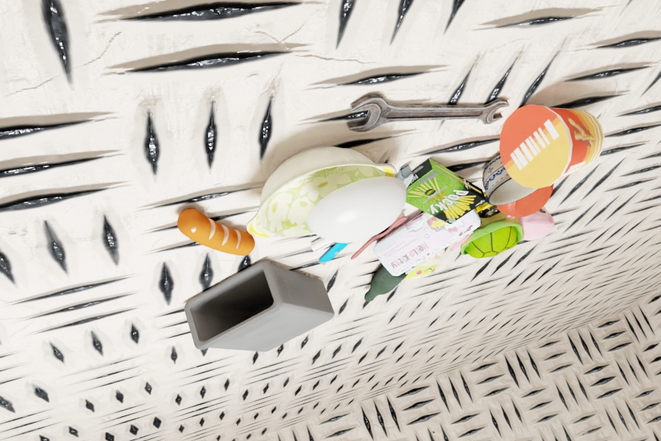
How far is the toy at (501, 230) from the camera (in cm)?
133.4
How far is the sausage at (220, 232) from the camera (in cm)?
94.1
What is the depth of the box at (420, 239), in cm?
119.5
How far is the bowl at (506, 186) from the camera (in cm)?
111.6
